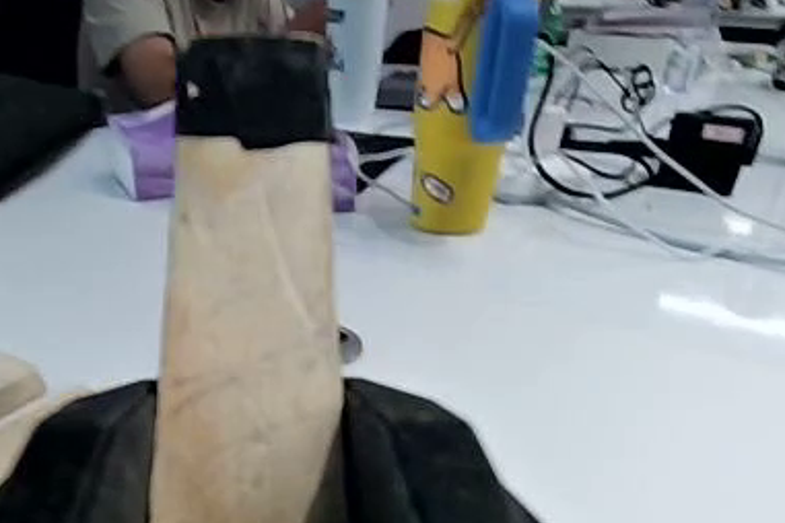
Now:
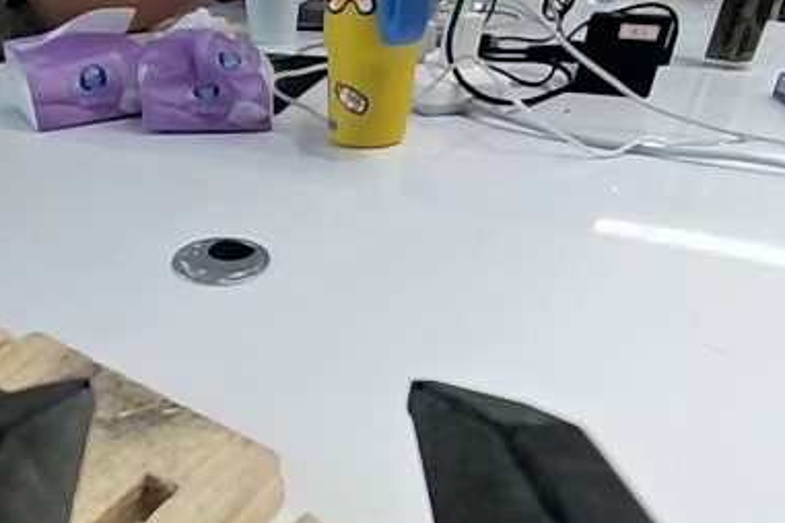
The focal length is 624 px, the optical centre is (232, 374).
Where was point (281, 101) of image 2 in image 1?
[362, 183]
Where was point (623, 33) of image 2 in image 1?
[706, 134]
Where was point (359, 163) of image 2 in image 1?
[441, 248]
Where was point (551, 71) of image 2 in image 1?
[631, 164]
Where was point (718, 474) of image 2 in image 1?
out of view
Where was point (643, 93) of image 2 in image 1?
[725, 193]
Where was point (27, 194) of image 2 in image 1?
[128, 264]
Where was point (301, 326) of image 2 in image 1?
hidden
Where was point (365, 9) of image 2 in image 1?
[456, 107]
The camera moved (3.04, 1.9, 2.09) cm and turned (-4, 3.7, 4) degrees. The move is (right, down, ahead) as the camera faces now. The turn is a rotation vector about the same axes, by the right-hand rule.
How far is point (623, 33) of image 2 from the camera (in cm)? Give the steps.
Same point in image 1: (706, 134)
Lens distortion: small
Without the rotation = (706, 134) rotated by (4, -3.7, -4) degrees = (640, 64)
Shift in y = 64 - 33 = 31 px
Pixels from centre = 64 - 374 = -310 px
Depth = (focal length × move down - pixels from centre × move ahead) / shift = (624 × 1.9 - (-310) × 2.09) / 31 = (1185.6 - (-647.9)) / 31 = 1833.5 / 31 = 59.1 cm
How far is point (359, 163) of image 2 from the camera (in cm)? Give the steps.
Same point in image 1: (441, 248)
Lens distortion: small
Without the rotation = (441, 248) rotated by (4, -3.7, -4) degrees = (390, 192)
Shift in x = 390 - 359 = 31 px
Pixels from centre = 390 - 232 = 158 px
Depth = (focal length × move right - pixels from centre × move ahead) / shift = (624 × 3.04 - 158 × 2.09) / 31 = (1896.96 - 330.22) / 31 = 1566.74 / 31 = 50.5 cm
